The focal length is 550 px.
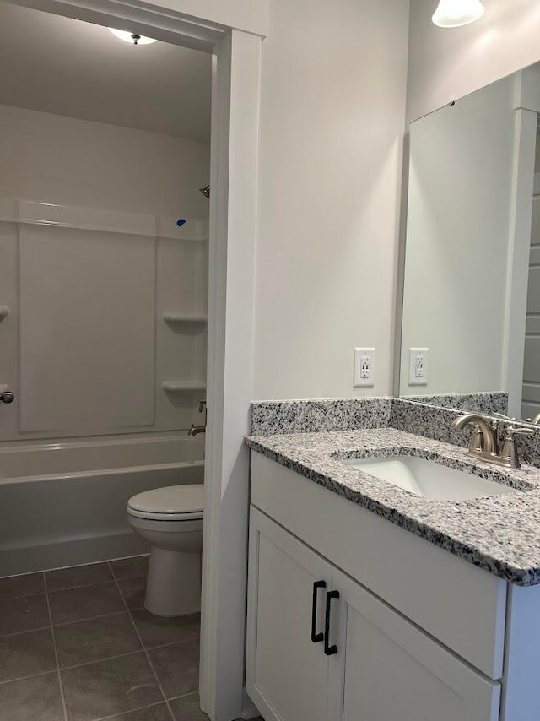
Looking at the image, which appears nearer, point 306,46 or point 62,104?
point 306,46

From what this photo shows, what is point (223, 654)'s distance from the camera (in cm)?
163

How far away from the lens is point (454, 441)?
1581 millimetres

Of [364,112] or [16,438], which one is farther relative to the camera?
[16,438]

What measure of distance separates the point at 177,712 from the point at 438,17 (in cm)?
215

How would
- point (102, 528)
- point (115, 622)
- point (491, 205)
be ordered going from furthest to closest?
point (102, 528)
point (115, 622)
point (491, 205)

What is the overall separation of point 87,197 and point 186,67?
3.60ft

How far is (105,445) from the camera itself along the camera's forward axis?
3318 mm

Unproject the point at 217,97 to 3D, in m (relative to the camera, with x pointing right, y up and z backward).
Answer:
(-0.15, 0.75, -1.57)

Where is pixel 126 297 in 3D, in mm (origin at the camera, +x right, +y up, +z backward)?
(-870, 380, -3354)

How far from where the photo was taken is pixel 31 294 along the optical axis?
3.11 meters

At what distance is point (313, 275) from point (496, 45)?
0.78m

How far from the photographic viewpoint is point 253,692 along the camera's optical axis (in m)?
1.58

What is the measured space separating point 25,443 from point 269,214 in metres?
2.27

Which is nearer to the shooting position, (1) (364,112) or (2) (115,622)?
(1) (364,112)

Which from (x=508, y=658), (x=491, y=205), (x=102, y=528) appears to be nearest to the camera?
(x=508, y=658)

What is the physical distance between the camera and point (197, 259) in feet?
11.6

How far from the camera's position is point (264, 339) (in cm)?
162

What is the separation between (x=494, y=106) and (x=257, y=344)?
36.0 inches

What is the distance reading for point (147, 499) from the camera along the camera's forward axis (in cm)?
237

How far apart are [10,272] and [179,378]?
1153 millimetres

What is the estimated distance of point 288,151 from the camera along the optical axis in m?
1.61

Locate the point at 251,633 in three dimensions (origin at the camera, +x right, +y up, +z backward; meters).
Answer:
(-0.06, -0.79, -1.61)
